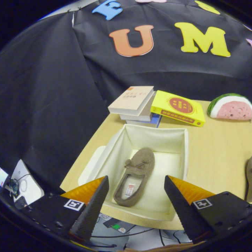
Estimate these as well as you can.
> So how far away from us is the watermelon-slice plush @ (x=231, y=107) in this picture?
About 36.8 centimetres from the camera.
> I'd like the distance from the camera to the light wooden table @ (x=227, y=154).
I'd estimate 29.5 centimetres.
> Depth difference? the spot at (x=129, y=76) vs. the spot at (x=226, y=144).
Close to 48.2 centimetres.
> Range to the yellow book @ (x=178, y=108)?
Roughly 48.4 centimetres from the viewpoint.
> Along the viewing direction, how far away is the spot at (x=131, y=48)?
It's about 64.9 centimetres away.
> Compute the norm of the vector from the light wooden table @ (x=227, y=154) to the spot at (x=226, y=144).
About 5.9 centimetres, straight-line.
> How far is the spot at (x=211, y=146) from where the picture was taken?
Estimated at 35.6 centimetres.
